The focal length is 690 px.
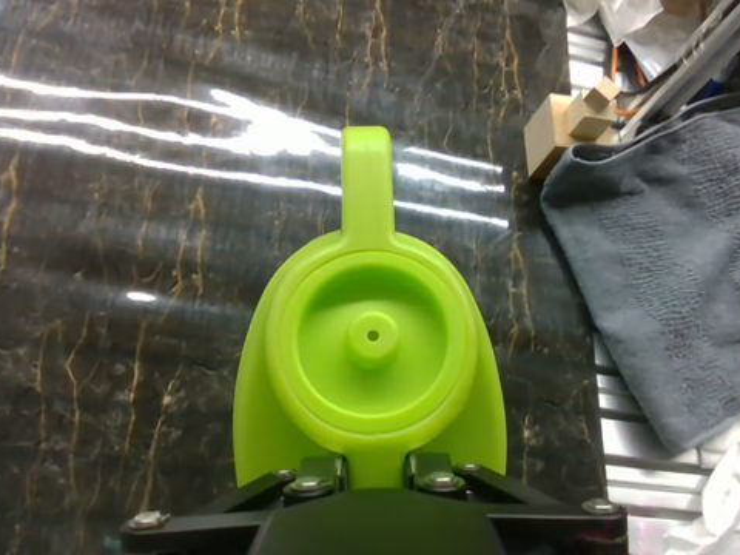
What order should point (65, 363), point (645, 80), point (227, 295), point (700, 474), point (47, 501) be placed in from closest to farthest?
point (47, 501)
point (65, 363)
point (227, 295)
point (700, 474)
point (645, 80)

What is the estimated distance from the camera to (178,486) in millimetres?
512

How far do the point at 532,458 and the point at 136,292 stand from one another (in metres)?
0.352

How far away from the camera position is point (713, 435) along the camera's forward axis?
2.017ft

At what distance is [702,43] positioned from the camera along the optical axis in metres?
0.625

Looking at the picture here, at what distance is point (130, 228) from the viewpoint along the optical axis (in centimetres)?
57.8

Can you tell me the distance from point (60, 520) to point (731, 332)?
592 millimetres

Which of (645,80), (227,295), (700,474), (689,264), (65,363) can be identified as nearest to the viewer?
(65,363)

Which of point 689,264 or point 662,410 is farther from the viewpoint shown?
point 689,264

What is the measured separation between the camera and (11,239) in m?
0.552

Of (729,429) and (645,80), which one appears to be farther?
(645,80)

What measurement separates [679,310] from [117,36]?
1.897 feet

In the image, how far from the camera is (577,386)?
61.9 centimetres

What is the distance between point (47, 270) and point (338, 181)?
254mm

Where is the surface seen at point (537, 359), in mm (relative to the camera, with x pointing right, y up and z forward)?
(150, -74, 620)

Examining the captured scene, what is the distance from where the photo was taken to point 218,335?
1.841ft

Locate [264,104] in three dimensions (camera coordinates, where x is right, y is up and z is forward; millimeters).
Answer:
(-99, 163, 657)

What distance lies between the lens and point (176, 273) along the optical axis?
0.573 m

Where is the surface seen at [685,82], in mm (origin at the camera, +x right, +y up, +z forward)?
(303, 188, 663)

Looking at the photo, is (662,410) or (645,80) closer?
(662,410)

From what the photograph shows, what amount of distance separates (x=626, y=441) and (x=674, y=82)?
0.344 metres

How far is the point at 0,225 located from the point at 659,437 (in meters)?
0.580

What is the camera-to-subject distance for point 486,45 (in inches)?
29.77
